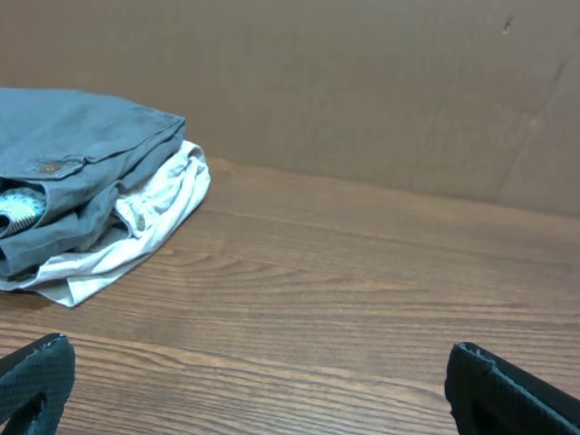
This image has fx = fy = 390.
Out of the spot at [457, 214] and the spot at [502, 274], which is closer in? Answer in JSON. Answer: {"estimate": "spot at [502, 274]"}
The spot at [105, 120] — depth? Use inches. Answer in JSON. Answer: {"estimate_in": 15.7}
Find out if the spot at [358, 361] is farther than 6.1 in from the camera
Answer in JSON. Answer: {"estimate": true}
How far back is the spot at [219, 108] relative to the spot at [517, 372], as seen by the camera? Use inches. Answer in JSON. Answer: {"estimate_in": 19.5}
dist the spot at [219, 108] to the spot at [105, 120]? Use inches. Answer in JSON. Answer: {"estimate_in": 8.0}
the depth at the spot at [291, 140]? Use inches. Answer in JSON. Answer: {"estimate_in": 23.7}
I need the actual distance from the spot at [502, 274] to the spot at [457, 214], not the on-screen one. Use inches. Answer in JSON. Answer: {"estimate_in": 5.7}
